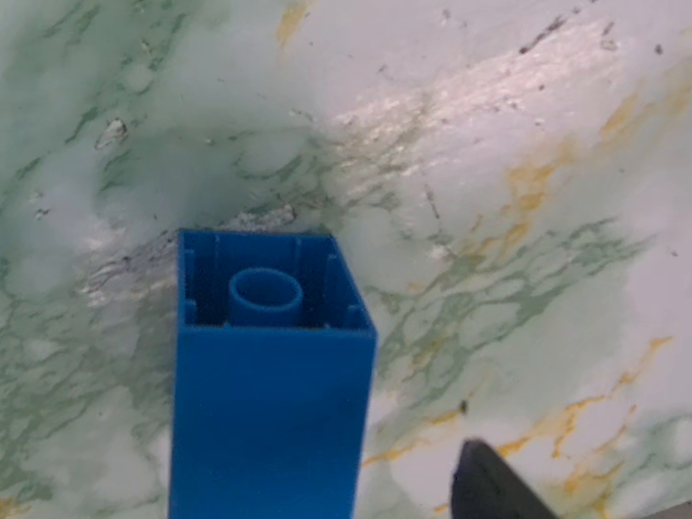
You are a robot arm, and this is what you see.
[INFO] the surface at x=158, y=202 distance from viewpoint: 5 inches
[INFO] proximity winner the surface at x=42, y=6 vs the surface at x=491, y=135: The surface at x=42, y=6
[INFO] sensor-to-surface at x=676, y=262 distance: 6 inches
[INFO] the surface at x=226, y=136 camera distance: 5 inches
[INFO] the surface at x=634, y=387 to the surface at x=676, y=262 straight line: 1 inch
